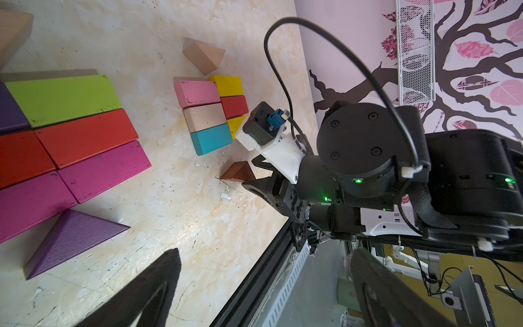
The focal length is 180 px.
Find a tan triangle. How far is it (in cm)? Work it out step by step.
Location: (205, 56)
Endpoints: (194, 64), (213, 47)
Apparent size = √((213 - 194)² + (64 - 47)²) = 25 px
Real size ≈ 3.5 cm
Distance from the camera = focal length · real size / apparent size = 180 · 3.5 / 25 = 25.2 cm
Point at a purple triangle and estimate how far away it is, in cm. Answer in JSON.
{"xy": [71, 240], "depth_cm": 12.8}
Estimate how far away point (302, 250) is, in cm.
47.3
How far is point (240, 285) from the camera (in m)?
0.300
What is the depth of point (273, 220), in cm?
39.0
